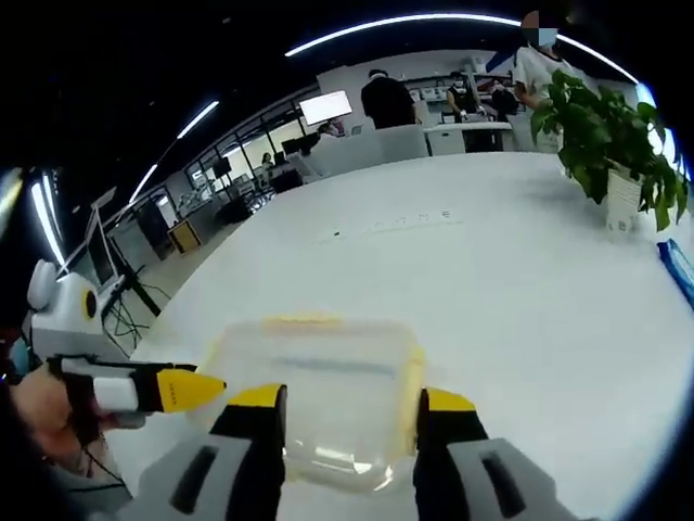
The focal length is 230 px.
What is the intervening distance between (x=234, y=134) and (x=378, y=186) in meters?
5.707

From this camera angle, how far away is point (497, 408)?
128 millimetres

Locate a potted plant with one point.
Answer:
(607,147)

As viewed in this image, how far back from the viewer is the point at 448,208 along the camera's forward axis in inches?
15.56

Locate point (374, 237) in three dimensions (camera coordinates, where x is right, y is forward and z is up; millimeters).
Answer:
(45, 389, 70)

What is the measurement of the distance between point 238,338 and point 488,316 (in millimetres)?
302

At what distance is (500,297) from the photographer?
0.680ft

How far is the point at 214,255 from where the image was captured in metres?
0.623

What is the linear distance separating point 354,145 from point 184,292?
846mm

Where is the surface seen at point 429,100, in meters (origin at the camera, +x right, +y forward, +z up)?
(1.504, 3.064, 3.265)

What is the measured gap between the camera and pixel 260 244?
1.767ft

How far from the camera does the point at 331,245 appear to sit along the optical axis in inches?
16.13

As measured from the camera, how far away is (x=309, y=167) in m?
1.990

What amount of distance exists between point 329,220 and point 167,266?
202.26 inches

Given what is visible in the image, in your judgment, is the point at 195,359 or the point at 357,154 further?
the point at 357,154

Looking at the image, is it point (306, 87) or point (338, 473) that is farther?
point (306, 87)

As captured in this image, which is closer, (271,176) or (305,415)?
(305,415)

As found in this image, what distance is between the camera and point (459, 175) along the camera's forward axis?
53.7cm
